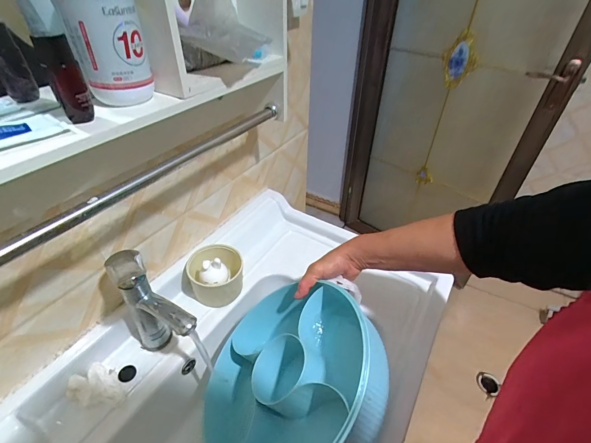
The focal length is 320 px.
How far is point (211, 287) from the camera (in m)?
0.54
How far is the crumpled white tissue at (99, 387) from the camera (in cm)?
45.1
